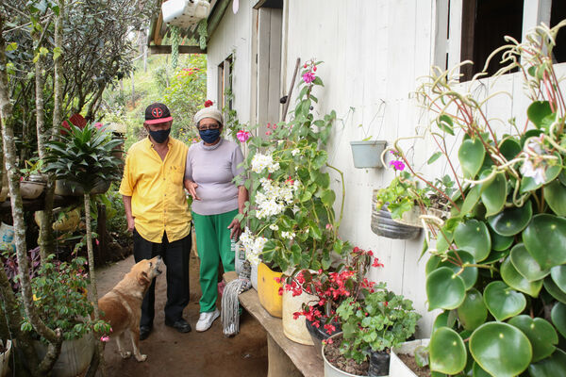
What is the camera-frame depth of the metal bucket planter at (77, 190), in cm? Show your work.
Opposite edges: (55, 187), (108, 188)
Real size across the line of sight: about 34.9 cm
Apparent size = sqrt((108 - 55)^2 + (188 - 187)^2) = 53 px
Focal length: about 410 px
Distance = focal length * real size / apparent size = 410 * 34.9 / 53 = 270.0 cm
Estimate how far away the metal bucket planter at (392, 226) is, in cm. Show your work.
Opposite edges: (370, 218), (421, 231)
Real size across the line of sight: about 22.4 cm
Apparent size = sqrt((421 - 370)^2 + (231 - 218)^2) = 53 px
Distance = focal length * real size / apparent size = 410 * 22.4 / 53 = 173.3 cm
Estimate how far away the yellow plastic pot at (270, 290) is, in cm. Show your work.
Opposite edges: (260, 262), (280, 318)
Real size across the line of sight: about 38.6 cm
Apparent size = sqrt((280 - 260)^2 + (318 - 262)^2) = 59 px
Distance = focal length * real size / apparent size = 410 * 38.6 / 59 = 268.2 cm
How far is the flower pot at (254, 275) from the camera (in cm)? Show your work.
Opposite edges: (255, 263), (255, 290)
Real size across the line of sight: about 20.7 cm
Apparent size = 290 - 263 = 27 px
Distance = focal length * real size / apparent size = 410 * 20.7 / 27 = 314.3 cm
